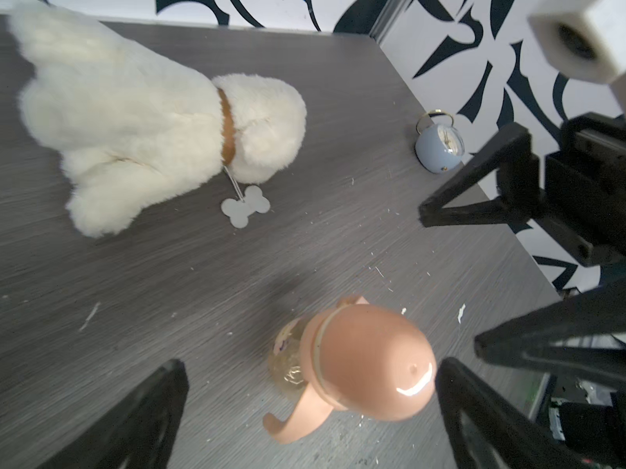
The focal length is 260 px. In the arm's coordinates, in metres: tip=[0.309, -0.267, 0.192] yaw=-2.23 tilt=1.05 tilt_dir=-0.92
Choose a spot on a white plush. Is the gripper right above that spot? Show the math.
White plush: pixel (113, 104)
Spot straight below the gripper: (226, 381)
Error right in the image ≈ -0.115 m
Error up in the image ≈ 0.147 m
Image right, in the arm's axes = (cos(yaw), sin(yaw)) = (cos(-2.23), sin(-2.23)) = (-0.612, -0.790)
Image up, in the arm's axes = (-sin(yaw), cos(yaw)) = (0.790, -0.612)
Move = error right × image right + error up × image up = -0.115 × (-0.612, -0.790) + 0.147 × (0.790, -0.612) = (0.187, 0.001) m
New position = tip + move = (0.309, -0.267) + (0.187, 0.001) = (0.496, -0.266) m
Length of the move = √(0.187² + 0.001²) = 0.187 m
Lined up (within 0.02 m)? 0.187 ≥ 0.02, so no
